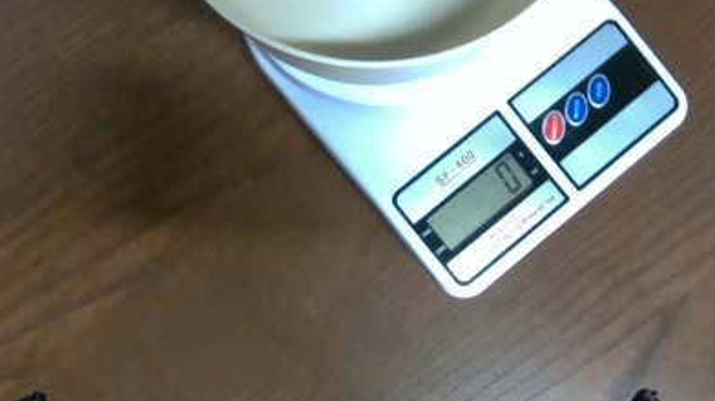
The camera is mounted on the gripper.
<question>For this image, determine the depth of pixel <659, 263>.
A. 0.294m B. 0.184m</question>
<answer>A. 0.294m</answer>
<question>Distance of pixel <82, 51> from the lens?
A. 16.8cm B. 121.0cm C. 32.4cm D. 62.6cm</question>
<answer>C. 32.4cm</answer>
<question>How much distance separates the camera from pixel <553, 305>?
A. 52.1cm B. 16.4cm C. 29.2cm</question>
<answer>C. 29.2cm</answer>
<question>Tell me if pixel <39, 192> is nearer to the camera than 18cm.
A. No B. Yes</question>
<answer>A. No</answer>
